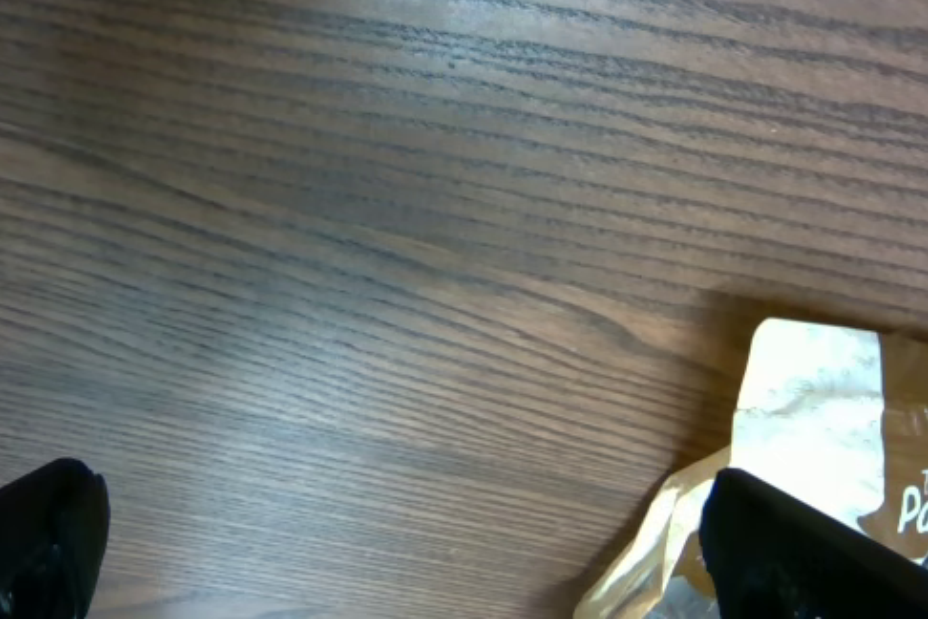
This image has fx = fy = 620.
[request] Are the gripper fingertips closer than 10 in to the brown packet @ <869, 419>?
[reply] yep
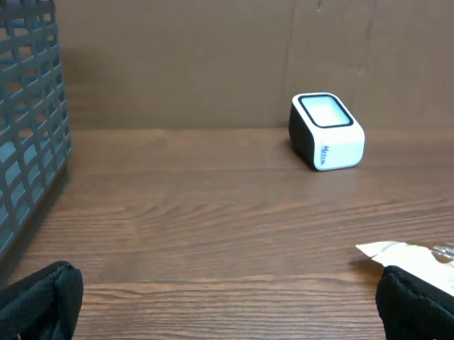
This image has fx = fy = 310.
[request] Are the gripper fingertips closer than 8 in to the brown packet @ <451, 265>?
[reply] nope
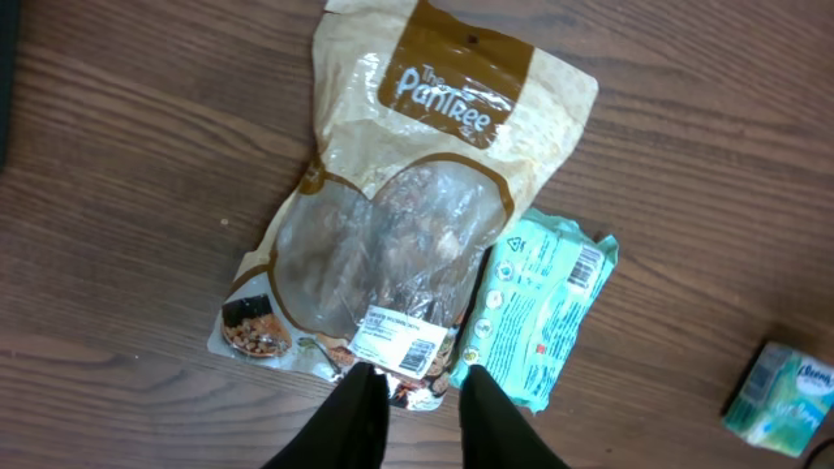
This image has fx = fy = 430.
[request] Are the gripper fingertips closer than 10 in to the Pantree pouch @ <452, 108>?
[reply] yep
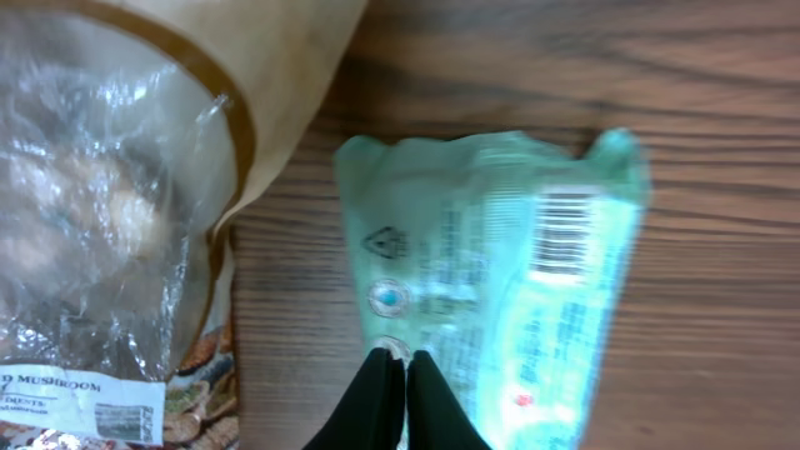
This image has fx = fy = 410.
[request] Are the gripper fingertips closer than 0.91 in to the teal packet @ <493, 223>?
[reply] nope
